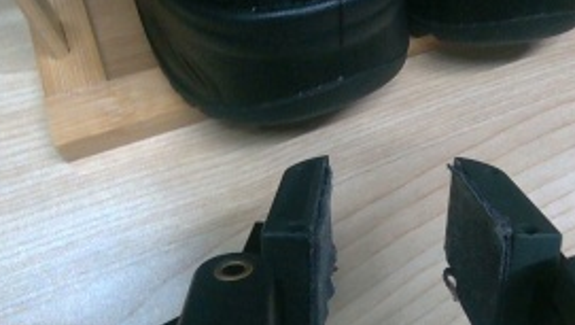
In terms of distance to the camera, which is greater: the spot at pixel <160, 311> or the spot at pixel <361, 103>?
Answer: the spot at pixel <361, 103>
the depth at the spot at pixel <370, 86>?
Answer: 5.6 inches
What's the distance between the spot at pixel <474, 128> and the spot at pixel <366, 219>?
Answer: 2.2 inches
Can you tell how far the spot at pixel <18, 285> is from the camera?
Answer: 5.6 inches
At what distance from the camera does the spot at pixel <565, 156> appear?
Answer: 6.3 inches
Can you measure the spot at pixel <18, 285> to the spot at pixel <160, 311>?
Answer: 1.6 inches
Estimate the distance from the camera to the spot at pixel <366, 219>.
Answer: 5.9 inches
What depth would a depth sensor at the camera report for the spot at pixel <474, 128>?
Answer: 6.5 inches
